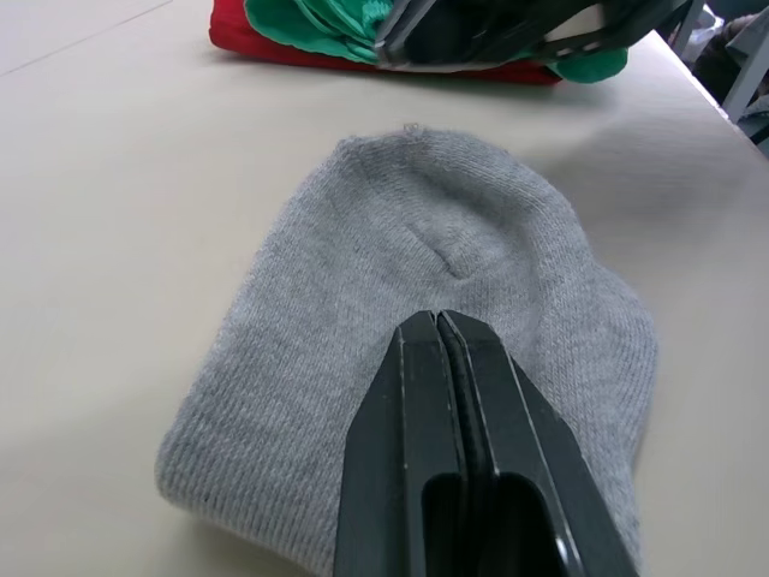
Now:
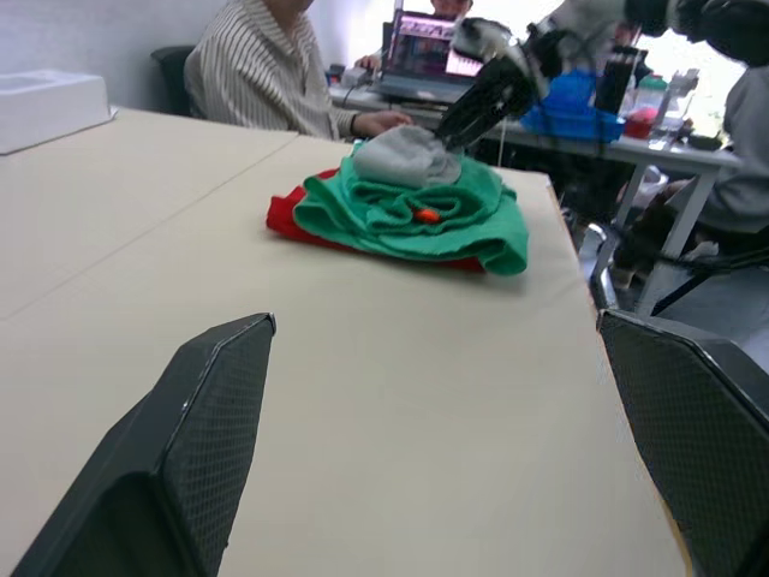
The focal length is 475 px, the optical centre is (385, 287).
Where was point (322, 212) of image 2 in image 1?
[292, 6]
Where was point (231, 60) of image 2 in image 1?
out of view
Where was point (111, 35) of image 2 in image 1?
out of view
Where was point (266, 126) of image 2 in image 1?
out of view
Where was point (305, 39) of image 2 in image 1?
out of view
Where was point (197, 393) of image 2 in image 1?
on the gripper
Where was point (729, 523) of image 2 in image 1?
on the gripper
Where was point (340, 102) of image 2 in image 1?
out of view
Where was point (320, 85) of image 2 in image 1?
out of view
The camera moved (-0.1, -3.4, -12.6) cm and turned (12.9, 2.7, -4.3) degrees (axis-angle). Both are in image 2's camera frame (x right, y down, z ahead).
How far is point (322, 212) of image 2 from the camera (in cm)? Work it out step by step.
In image 1: (292, 6)
Lens distortion: small
Without the rotation = (292, 6) rotated by (-12.9, -2.7, 4.3) degrees = (295, 127)
Shift in y = 127 − 212 = -85 px
Pixels from centre = 127 − 287 = -160 px
Depth = (focal length × move down − pixels from centre × move ahead) / shift = (475 × (-3.4) − (-160) × (-12.6)) / (-85) = (-1615 − 2016) / (-85) = -3631 / (-85) = 42.7 cm
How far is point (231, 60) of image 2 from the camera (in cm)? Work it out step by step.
In image 1: out of view, so can't triangulate
Depth ≈ 87.2 cm
